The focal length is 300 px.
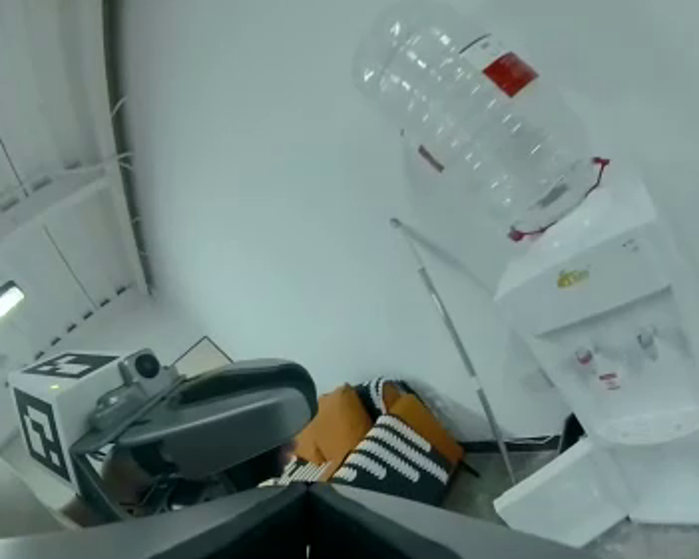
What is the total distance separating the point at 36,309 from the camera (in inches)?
75.60

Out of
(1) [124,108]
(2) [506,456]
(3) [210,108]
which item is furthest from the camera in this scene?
(1) [124,108]

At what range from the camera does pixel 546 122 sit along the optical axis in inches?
16.41

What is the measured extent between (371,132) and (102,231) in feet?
8.552

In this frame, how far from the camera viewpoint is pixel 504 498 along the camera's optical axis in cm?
59.3

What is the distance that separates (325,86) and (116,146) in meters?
1.719

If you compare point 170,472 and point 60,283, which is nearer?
point 170,472

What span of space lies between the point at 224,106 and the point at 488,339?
130.1cm

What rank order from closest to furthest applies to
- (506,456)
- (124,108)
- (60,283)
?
(506,456) → (124,108) → (60,283)

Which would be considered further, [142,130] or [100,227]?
[100,227]

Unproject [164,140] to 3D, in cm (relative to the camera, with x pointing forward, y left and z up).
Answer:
(143.6, 97.5, 80.6)

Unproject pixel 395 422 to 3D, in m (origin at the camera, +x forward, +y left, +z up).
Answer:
(1.100, -0.193, -0.560)

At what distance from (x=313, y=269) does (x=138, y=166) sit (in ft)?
5.053

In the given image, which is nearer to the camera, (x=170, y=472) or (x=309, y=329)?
(x=170, y=472)

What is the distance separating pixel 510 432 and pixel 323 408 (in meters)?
0.864

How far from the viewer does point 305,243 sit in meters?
1.257

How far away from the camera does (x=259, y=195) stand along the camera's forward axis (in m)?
1.262

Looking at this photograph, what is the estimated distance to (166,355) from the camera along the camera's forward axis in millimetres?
2871

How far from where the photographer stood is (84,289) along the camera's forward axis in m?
2.419

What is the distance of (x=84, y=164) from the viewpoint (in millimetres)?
1623

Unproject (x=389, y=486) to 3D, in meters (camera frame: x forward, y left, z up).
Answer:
(0.921, -0.163, -0.734)

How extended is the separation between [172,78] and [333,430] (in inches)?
70.96

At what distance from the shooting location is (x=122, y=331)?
2880 mm
